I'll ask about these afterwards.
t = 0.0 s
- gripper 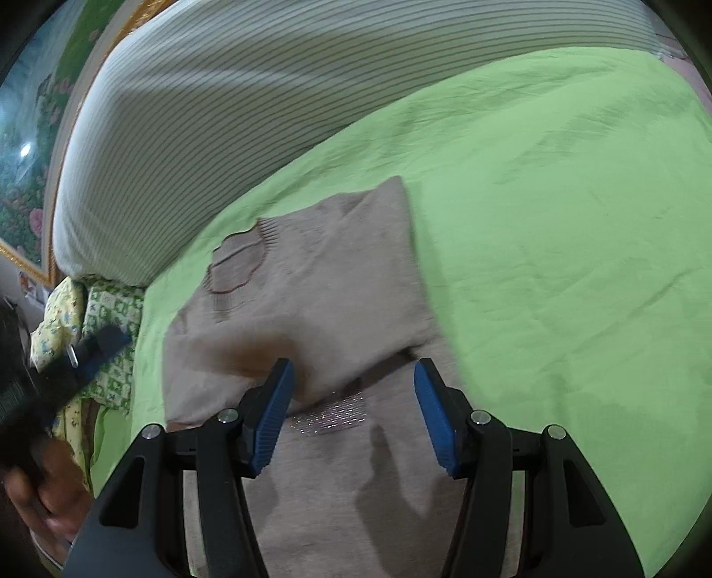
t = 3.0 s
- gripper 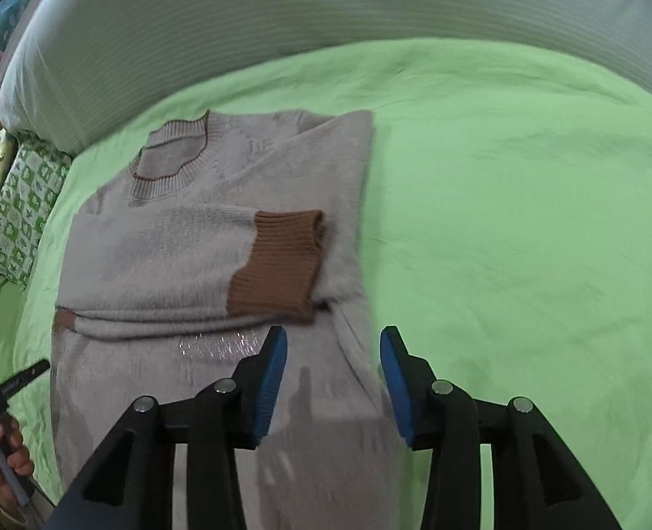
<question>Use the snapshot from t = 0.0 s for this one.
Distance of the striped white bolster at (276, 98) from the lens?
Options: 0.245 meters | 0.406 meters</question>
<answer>0.245 meters</answer>
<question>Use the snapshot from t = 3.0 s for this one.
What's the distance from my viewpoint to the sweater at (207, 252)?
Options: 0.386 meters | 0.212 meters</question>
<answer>0.212 meters</answer>
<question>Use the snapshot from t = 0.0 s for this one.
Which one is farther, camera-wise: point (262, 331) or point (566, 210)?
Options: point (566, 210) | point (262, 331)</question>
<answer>point (262, 331)</answer>
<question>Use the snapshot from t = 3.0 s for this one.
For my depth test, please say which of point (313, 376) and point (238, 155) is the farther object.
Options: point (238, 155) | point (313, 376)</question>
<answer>point (238, 155)</answer>
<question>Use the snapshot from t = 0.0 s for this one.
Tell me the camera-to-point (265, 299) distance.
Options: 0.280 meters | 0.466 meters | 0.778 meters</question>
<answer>0.280 meters</answer>
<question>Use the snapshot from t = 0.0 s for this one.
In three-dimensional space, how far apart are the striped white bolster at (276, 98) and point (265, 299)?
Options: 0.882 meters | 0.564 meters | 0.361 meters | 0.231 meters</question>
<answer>0.231 meters</answer>
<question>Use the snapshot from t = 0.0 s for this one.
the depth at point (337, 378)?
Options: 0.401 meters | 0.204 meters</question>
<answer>0.204 meters</answer>
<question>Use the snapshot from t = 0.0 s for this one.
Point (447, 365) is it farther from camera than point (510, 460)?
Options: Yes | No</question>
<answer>Yes</answer>
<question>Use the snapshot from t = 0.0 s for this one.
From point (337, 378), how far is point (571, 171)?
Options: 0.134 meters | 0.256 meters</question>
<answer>0.256 meters</answer>
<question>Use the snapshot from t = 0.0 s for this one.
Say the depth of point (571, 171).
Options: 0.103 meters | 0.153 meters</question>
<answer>0.153 meters</answer>
